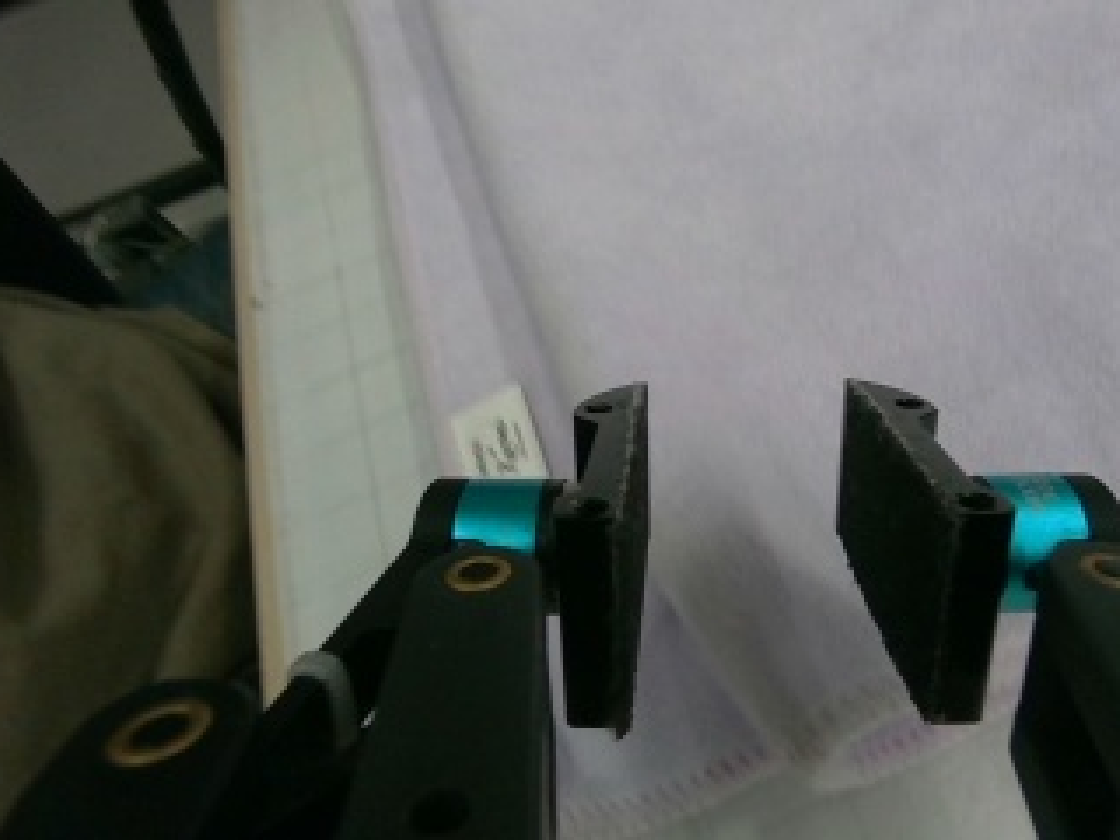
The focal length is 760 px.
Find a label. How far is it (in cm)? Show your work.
Position in the image: (498, 428)
Opposite edges: (457, 455), (533, 429)
Span in the image = sqrt((533 - 457)^2 + (455 - 429)^2) = 80 px
Physical span ≈ 1.9 cm
Distance = focal length * physical span / span in the image = 760 * 1.9 / 80 = 18.1 cm
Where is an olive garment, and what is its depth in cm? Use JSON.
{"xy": [68, 509], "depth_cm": 23.2}
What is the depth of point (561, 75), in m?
0.244
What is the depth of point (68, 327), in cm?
27.4
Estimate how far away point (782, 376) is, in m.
0.177
